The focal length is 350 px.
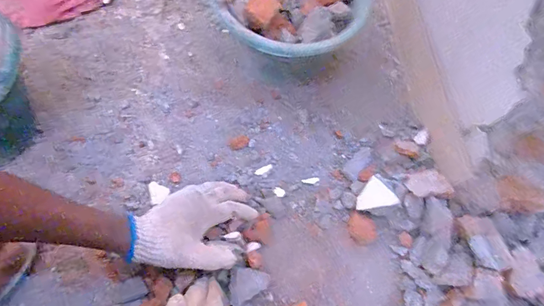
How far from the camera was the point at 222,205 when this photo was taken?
50.6 cm

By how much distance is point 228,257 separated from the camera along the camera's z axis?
467 mm

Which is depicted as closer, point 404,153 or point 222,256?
point 222,256

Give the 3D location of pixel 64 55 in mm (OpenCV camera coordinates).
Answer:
(-403, -189, 679)

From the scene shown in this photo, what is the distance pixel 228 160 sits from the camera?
0.609m

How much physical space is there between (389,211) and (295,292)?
19.6cm

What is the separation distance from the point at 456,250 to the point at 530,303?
0.385ft

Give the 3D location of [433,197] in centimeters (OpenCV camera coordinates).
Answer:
(25.2, 6.9, 54.5)

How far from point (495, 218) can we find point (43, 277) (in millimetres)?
674

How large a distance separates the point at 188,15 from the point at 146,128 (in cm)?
28.1

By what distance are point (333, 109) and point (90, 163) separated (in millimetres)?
446

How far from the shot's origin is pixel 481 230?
0.522 meters

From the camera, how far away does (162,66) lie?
69.1 cm

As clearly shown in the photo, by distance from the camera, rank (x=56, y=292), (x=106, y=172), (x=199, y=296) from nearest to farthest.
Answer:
(x=199, y=296), (x=56, y=292), (x=106, y=172)

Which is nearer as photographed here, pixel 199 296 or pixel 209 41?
pixel 199 296

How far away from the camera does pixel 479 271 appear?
485 millimetres

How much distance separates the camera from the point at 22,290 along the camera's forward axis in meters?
0.490

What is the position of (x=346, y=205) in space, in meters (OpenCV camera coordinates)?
(0.123, 0.088, 0.580)

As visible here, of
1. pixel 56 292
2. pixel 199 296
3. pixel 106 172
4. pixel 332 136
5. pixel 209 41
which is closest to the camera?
pixel 199 296

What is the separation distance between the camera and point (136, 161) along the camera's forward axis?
603 mm

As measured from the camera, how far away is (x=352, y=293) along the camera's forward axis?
53.7cm

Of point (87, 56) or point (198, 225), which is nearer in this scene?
point (198, 225)

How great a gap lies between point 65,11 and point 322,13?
0.524m
